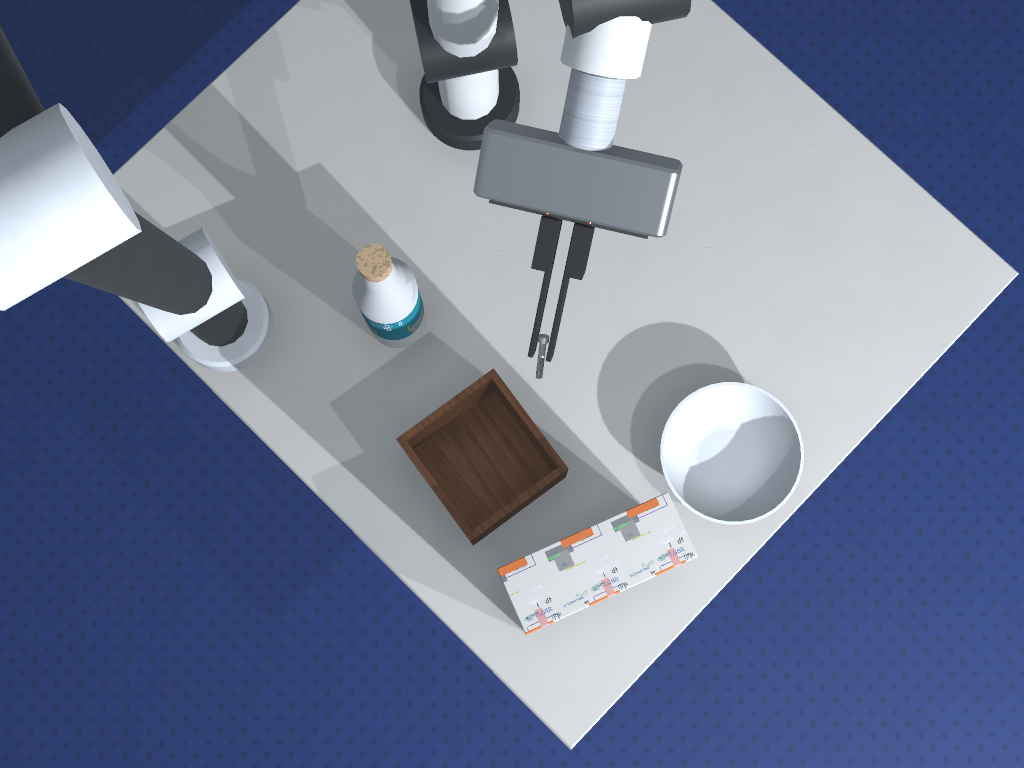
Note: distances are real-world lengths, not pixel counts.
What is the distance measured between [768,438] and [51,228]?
855 millimetres

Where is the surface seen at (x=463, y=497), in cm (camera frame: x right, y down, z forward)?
(-4.9, 11.4, 132.7)

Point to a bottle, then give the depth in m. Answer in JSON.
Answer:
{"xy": [388, 297], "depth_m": 1.192}

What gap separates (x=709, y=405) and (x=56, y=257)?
0.81 metres

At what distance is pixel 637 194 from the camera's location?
1.00 metres

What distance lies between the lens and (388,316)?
121.8 centimetres

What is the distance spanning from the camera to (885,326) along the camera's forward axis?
1358 mm

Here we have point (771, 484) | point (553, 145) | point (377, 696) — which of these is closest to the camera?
point (553, 145)

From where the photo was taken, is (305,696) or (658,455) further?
(305,696)

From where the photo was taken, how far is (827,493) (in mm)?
1968

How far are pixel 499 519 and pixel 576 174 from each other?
14.99 inches

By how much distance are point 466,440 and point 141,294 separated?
48.5 cm

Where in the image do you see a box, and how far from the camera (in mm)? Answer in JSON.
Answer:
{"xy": [596, 563], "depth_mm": 1122}

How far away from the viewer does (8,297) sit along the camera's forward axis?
65.0cm

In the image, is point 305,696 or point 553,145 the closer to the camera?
point 553,145

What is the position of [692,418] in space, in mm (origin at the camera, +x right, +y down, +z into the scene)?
(182, 35, 1327)

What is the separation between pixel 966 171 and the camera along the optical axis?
2.05 m

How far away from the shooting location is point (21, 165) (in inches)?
24.70

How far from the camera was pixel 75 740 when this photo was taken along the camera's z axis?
1.91 metres
